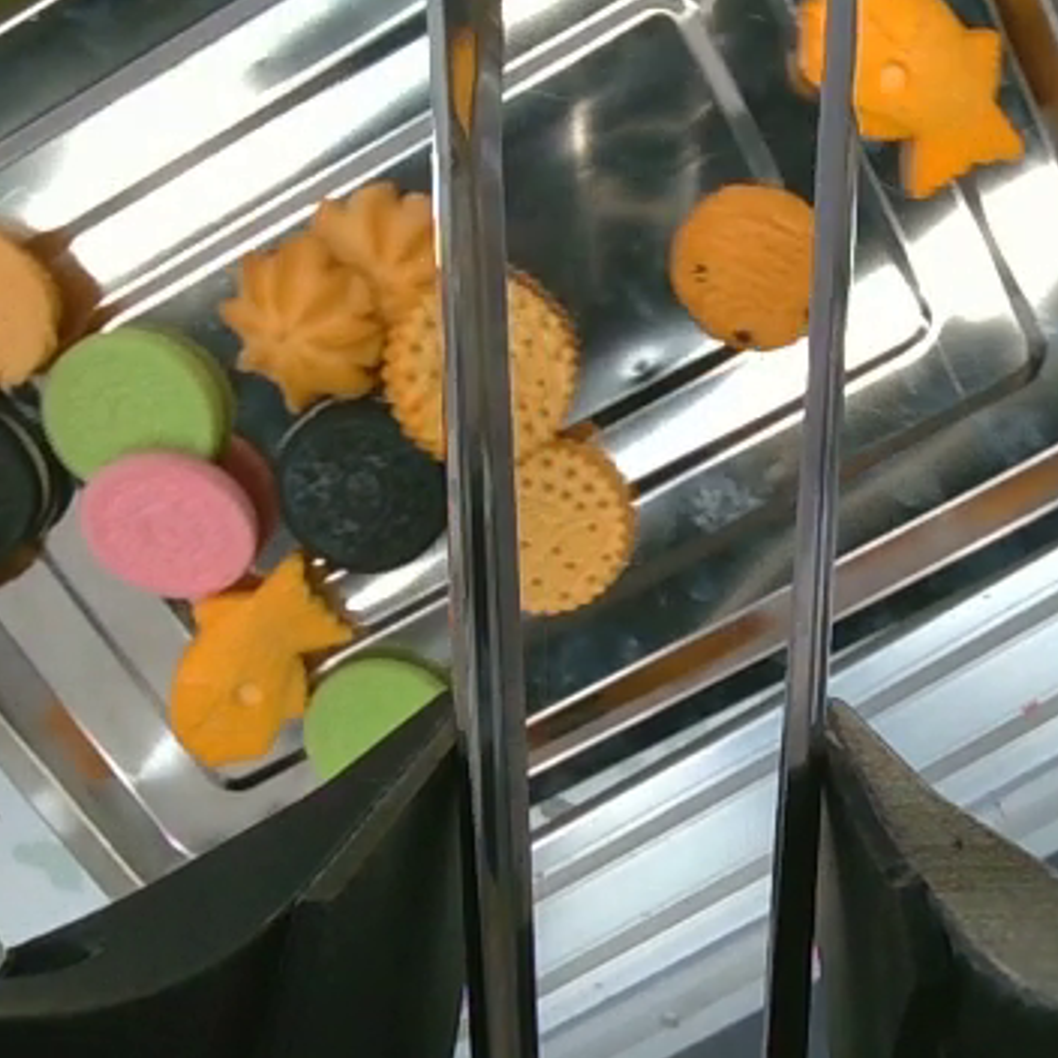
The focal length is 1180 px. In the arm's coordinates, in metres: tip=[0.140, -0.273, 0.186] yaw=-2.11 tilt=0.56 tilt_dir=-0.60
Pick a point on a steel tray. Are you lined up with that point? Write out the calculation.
Steel tray: pixel (223, 76)
Going straight down, the gripper lands at: (644, 435)
Offset right in the image ≈ -0.103 m
Offset up in the image ≈ 0.090 m
Image right, in the arm's axes = (cos(yaw), sin(yaw)) = (cos(-2.11), sin(-2.11)) = (-0.513, -0.858)
Image up, in the arm's axes = (-sin(yaw), cos(yaw)) = (0.858, -0.513)
Move = offset right × image right + offset up × image up = -0.103 × (-0.513, -0.858) + 0.090 × (0.858, -0.513) = (0.130, 0.042) m
New position = tip + move = (0.140, -0.273) + (0.130, 0.042) = (0.270, -0.231) m
Length of the move = √(0.130² + 0.042²) = 0.137 m
Lined up (within 0.02 m)? 0.137 ≥ 0.02, so no
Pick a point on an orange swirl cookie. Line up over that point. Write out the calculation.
Orange swirl cookie: pixel (305, 317)
Going straight down, the gripper lands at: (644, 435)
Offset right in the image ≈ -0.081 m
Offset up in the image ≈ 0.034 m
Image right, in the arm's axes = (cos(yaw), sin(yaw)) = (cos(-2.11), sin(-2.11)) = (-0.513, -0.858)
Image up, in the arm's axes = (-sin(yaw), cos(yaw)) = (0.858, -0.513)
Move = offset right × image right + offset up × image up = -0.081 × (-0.513, -0.858) + 0.034 × (0.858, -0.513) = (0.071, 0.052) m
New position = tip + move = (0.140, -0.273) + (0.071, 0.052) = (0.211, -0.221) m
Length of the move = √(0.071² + 0.052²) = 0.088 m
Lined up already (within 0.02 m)? 0.088 ≥ 0.02, so no
